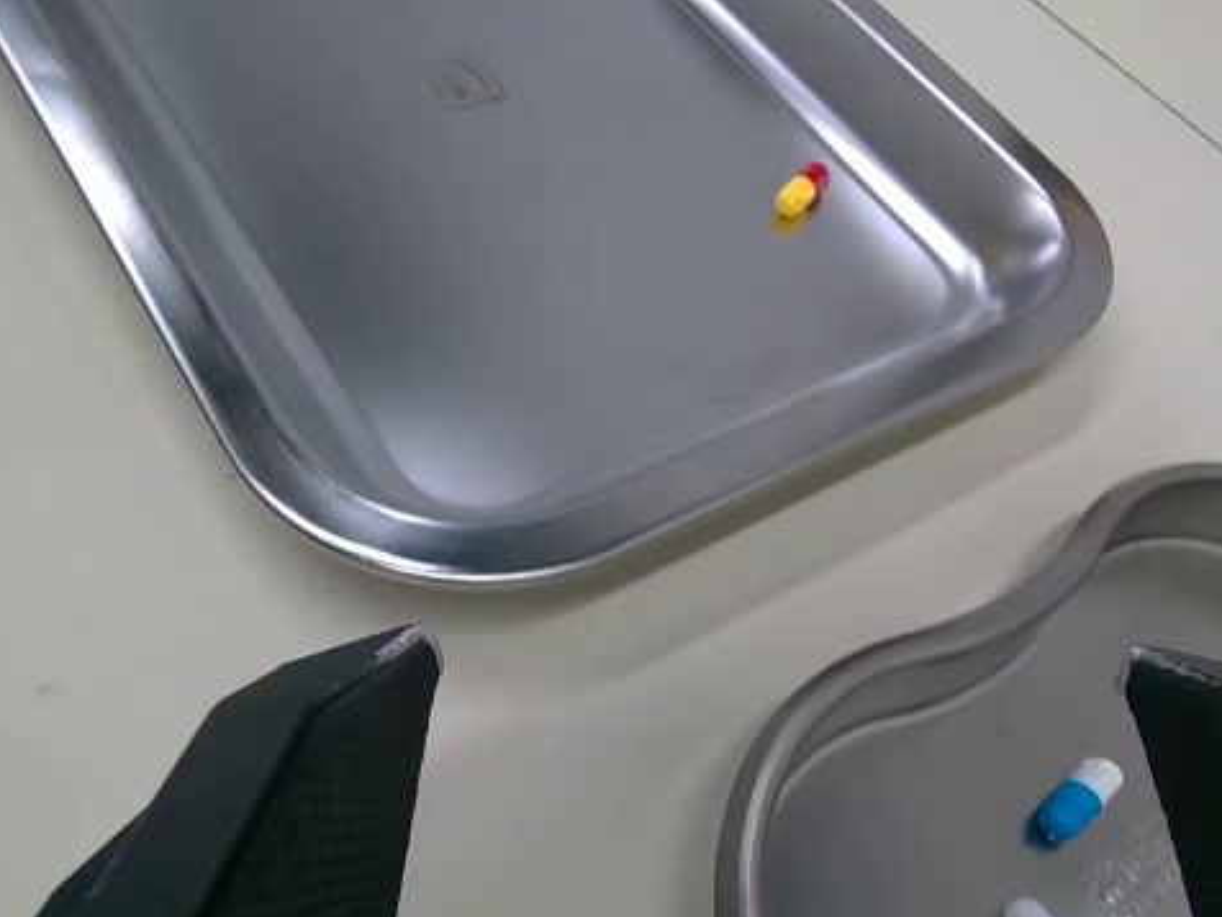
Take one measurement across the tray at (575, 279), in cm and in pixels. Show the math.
Physical size ≈ 20.3 cm
Edges: (134, 279), (1110, 279)
Apparent size = 1110 - 134 = 976 px
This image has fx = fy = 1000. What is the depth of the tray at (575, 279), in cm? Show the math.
Distance = focal length * physical size / apparent size = 1000 * 20.3 / 976 = 20.8 cm
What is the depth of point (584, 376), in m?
0.22
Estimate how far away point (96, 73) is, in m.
0.22
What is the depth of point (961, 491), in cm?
22.1
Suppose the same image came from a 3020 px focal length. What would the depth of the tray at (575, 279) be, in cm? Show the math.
Distance = focal length * physical size / apparent size = 3020 * 20.3 / 976 = 62.8 cm
